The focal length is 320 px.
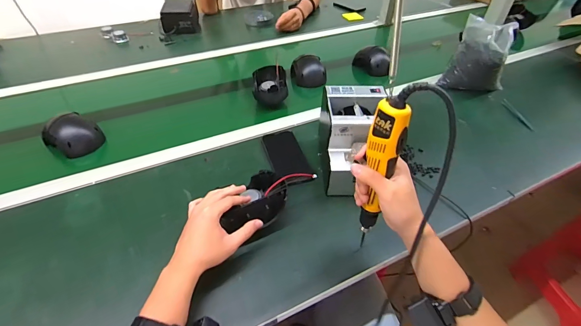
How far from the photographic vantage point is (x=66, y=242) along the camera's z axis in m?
0.553

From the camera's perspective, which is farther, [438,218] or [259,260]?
[438,218]

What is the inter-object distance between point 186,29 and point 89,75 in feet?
1.240

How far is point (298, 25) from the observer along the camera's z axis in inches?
48.71

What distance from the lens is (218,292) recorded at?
1.616 feet

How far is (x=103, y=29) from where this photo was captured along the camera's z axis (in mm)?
1152

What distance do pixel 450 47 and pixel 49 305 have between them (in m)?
1.383

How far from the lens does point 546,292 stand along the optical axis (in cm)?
119.4

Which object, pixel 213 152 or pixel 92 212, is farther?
pixel 213 152

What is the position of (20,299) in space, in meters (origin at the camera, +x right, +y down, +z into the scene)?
(-0.408, 0.207, 0.483)

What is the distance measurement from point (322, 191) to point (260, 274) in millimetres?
208

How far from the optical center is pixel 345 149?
607mm

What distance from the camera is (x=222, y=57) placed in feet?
3.840

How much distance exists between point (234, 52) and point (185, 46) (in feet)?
0.577

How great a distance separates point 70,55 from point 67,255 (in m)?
0.837

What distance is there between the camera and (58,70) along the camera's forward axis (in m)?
1.015

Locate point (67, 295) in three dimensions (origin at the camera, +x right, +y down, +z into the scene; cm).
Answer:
(-34.4, 20.4, 49.2)

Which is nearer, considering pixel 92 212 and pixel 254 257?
pixel 254 257

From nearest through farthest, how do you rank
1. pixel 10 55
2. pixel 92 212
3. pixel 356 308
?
pixel 92 212 → pixel 356 308 → pixel 10 55

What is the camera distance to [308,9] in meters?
1.331

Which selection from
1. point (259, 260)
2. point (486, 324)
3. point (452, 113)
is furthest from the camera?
point (259, 260)

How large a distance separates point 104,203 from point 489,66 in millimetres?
988

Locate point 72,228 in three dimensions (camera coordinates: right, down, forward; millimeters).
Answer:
(-391, 117, 573)
